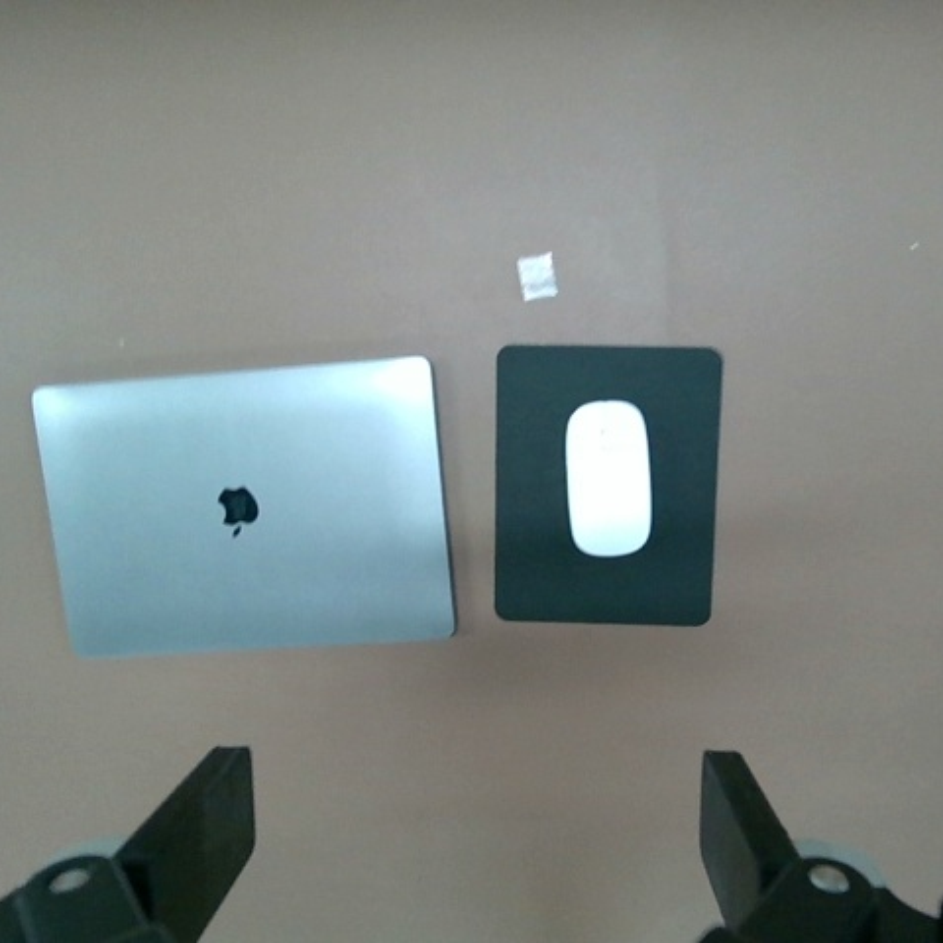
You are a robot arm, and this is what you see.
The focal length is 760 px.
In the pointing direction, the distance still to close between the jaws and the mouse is 15.6 inches.
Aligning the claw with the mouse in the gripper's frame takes 2.6 inches right and 2.3 inches up.
